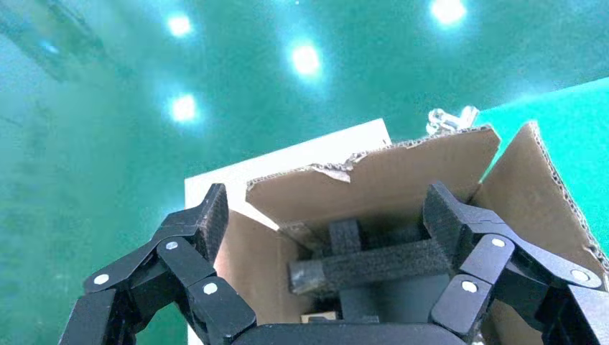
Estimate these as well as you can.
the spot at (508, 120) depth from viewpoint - 17 in.
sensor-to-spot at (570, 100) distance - 17 in.
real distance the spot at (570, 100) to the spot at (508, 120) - 3 in.
